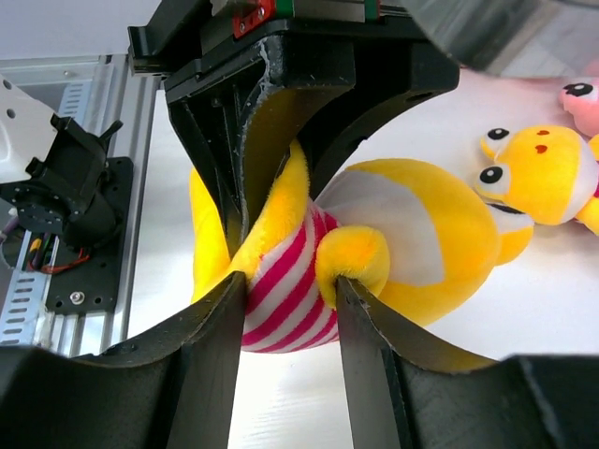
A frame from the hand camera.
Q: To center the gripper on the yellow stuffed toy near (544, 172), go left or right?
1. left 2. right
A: 2
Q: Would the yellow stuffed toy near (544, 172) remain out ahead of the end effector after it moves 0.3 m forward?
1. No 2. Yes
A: 1
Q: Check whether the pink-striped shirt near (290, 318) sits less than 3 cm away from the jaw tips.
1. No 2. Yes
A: 2
